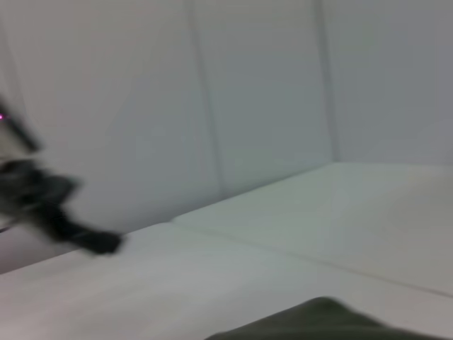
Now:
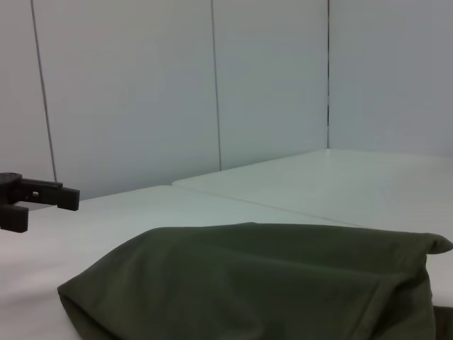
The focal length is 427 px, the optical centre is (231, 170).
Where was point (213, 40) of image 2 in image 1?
[199, 66]
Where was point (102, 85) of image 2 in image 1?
[85, 127]
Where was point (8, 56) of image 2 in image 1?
out of view
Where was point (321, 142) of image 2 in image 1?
[325, 154]
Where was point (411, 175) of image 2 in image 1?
[417, 193]
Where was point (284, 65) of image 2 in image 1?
[277, 81]
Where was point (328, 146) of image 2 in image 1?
[333, 158]
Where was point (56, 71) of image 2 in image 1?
[34, 119]
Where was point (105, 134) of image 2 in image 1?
[92, 176]
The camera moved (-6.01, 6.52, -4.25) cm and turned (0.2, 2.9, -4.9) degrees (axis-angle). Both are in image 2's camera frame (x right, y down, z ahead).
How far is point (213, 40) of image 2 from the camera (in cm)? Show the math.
Same point in image 1: (199, 66)
Lens distortion: small
Without the rotation = (199, 66) rotated by (-0.2, -2.9, 4.9) degrees = (186, 64)
Parallax in x = 186 - 213 = -27 px
Pixels from centre = 186 - 231 = -45 px
Depth = (focal length × move right - pixels from centre × move ahead) / parallax = (427 × (-6.01) - (-45) × (-4.25)) / (-27) = (-2566.27 - 191.25) / (-27) = -2757.52 / (-27) = 102.1 cm
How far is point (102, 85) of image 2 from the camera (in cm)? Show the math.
Same point in image 1: (85, 127)
Lens distortion: small
Without the rotation = (85, 127) rotated by (-0.2, -2.9, 4.9) degrees = (65, 114)
Parallax in x = 65 - 102 = -37 px
Pixels from centre = 65 - 231 = -166 px
Depth = (focal length × move right - pixels from centre × move ahead) / parallax = (427 × (-6.01) - (-166) × (-4.25)) / (-37) = (-2566.27 - 705.5) / (-37) = -3271.77 / (-37) = 88.4 cm
